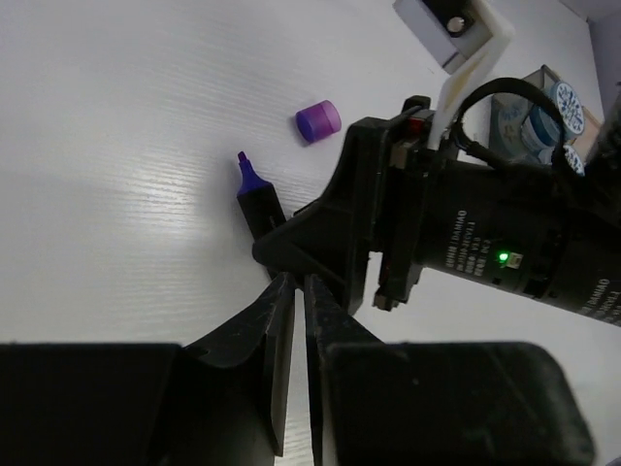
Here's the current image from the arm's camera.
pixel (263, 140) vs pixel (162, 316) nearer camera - Pixel (162, 316).
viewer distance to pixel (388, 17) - 37 cm.
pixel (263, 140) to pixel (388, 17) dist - 21 cm.
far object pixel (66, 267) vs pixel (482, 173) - Pixel (66, 267).
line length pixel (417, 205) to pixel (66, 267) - 18 cm.
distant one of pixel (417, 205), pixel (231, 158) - Pixel (231, 158).
